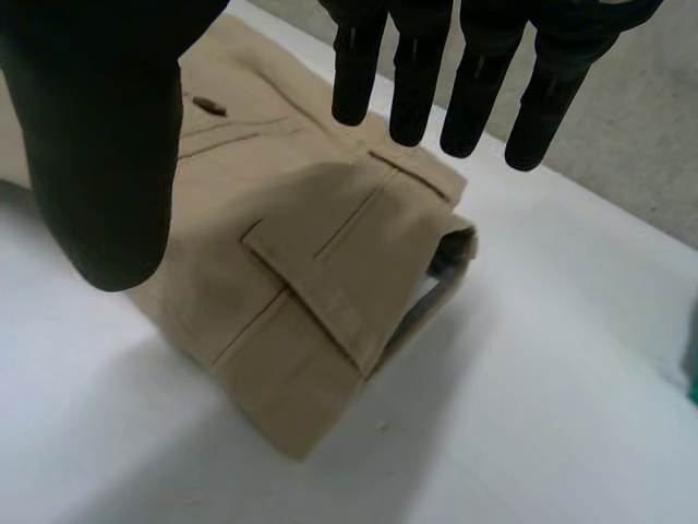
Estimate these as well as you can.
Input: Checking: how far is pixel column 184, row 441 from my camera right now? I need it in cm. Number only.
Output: 11.9
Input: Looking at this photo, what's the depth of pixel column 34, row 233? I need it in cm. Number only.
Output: 15.8
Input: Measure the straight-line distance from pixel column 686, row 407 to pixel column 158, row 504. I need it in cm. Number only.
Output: 25.7
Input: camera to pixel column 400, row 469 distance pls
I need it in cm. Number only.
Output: 13.7
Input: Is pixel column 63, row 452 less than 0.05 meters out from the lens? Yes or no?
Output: No.
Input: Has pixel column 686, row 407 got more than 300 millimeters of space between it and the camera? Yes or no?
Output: No.
